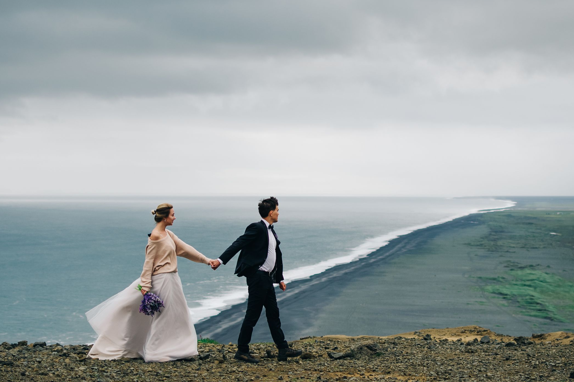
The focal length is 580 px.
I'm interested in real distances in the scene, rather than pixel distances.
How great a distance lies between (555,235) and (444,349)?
6252 cm

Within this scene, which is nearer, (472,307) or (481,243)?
(472,307)

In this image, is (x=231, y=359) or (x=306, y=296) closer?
(x=231, y=359)

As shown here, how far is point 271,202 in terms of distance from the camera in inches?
385

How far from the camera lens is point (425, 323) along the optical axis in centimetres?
2285

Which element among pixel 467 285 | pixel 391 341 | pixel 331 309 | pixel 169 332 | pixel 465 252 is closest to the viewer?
pixel 169 332

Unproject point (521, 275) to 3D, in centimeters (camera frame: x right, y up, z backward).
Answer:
(1472, -535, -3668)

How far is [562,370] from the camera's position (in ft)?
31.4

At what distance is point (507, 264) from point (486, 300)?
50.8 feet

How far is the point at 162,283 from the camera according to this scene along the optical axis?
31.4ft

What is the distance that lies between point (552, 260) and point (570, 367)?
3753 centimetres

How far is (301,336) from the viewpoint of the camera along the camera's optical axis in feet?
67.3

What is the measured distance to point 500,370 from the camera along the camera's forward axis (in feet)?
32.6

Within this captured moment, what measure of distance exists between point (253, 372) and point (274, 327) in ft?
2.93

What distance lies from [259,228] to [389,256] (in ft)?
126

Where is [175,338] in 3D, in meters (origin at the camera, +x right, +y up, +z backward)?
(-1.90, -2.53, -9.81)

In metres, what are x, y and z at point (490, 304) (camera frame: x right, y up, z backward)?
(9.36, -5.27, -26.84)

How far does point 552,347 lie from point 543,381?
109 inches

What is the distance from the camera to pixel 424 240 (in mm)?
62105

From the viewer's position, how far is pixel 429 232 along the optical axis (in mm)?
73980

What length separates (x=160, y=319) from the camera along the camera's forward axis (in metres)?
9.69

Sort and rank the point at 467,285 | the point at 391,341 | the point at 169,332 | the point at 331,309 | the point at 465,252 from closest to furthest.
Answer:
the point at 169,332, the point at 391,341, the point at 331,309, the point at 467,285, the point at 465,252

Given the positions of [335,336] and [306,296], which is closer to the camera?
[335,336]
